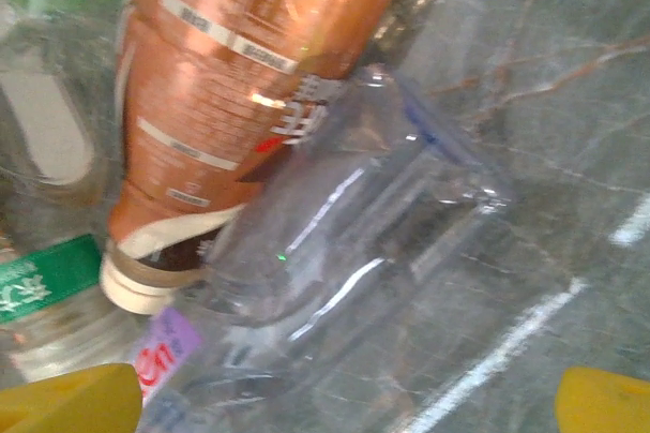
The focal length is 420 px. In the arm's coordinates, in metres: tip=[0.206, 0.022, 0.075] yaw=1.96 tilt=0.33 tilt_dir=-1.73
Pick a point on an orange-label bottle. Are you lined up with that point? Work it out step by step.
Orange-label bottle: pixel (237, 61)
Where the gripper would land: (398, 276)
Offset right in the image ≈ -0.028 m
Offset up in the image ≈ 0.070 m
Image right, in the arm's axes = (cos(yaw), sin(yaw)) = (cos(1.96), sin(1.96)) = (-0.379, 0.925)
Image up, in the arm's axes = (-sin(yaw), cos(yaw)) = (-0.925, -0.379)
Move = offset right * image right + offset up * image up = -0.028 * (-0.379, 0.925) + 0.070 * (-0.925, -0.379) = (-0.054, -0.052) m
Target = tip + move = (0.206, 0.022) + (-0.054, -0.052) = (0.152, -0.030) m
Length of the move = sqrt((-0.054)^2 + (-0.052)^2) = 0.075 m
Lined up (within 0.02 m)? 0.075 >= 0.02, so no
